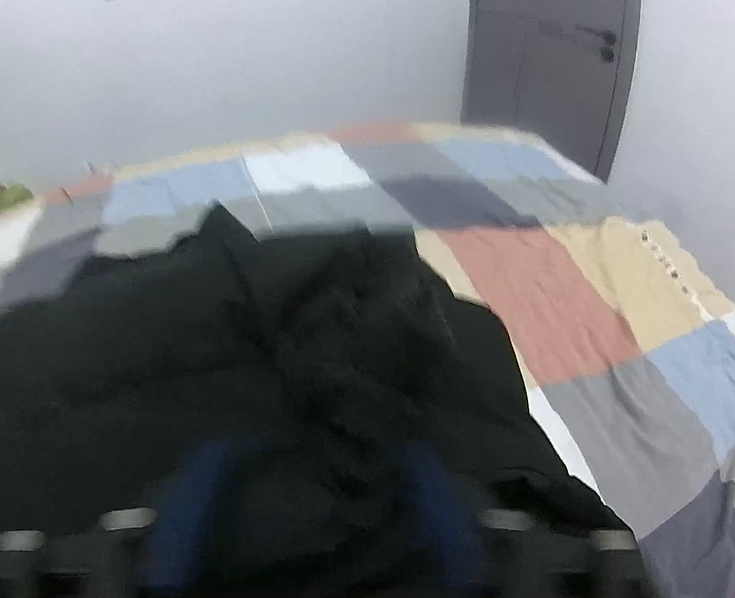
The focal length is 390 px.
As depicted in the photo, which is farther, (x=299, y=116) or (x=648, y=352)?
(x=299, y=116)

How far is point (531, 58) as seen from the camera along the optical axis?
4.166 ft

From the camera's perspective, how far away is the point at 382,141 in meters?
0.700

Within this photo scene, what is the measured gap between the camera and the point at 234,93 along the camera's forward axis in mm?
1384

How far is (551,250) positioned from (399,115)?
1.481 m

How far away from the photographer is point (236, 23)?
3.927 feet

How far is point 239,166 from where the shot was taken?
0.617 m

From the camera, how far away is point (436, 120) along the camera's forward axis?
5.862 ft

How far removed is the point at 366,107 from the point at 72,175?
133.3cm

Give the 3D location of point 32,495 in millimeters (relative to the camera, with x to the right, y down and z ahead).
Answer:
(-157, 90, 117)

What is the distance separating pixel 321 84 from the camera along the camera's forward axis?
149.4 cm

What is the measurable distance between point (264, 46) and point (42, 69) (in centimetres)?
91.5

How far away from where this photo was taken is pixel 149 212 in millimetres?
511

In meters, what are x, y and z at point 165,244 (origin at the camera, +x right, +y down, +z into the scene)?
(-0.253, -0.074, 0.449)

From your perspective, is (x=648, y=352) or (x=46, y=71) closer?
(x=648, y=352)

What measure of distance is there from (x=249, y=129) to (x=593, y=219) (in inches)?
55.76

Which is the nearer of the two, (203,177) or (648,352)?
(648,352)
